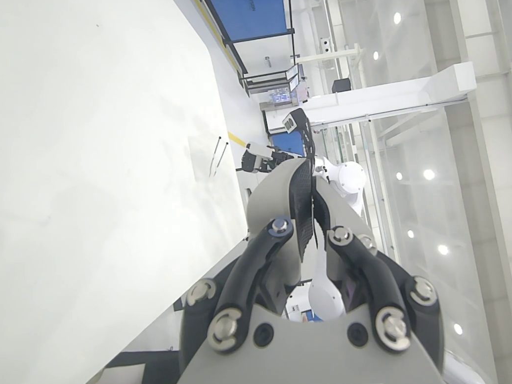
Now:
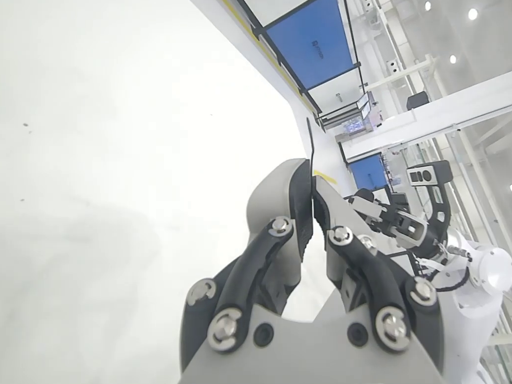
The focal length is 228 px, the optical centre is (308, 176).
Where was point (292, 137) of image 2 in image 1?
[208, 86]
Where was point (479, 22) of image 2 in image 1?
[400, 28]
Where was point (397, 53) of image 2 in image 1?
[331, 33]
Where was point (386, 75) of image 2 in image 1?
[318, 52]
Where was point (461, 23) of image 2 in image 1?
[387, 23]
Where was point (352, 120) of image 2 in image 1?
[279, 90]
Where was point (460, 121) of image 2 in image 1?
[371, 113]
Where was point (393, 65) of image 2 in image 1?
[326, 44]
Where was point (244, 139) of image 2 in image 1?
[147, 72]
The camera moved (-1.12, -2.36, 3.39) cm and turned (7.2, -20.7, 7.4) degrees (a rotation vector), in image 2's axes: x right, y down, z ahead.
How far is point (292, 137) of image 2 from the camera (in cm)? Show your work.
Same point in image 1: (208, 86)
Lens distortion: small
Without the rotation = (208, 86) rotated by (-7.2, 20.7, -7.4) degrees = (290, 131)
Disparity in y = 131 - 137 = -6 px, too small to triangulate
Depth ≈ 69.1 cm
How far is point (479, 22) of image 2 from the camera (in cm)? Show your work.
Same point in image 1: (400, 28)
Lens distortion: small
Without the rotation = (400, 28) rotated by (-7.2, 20.7, -7.4) degrees = (480, 21)
Disparity in x = 480 - 479 = 1 px, too small to triangulate
Depth ≈ 287.8 cm
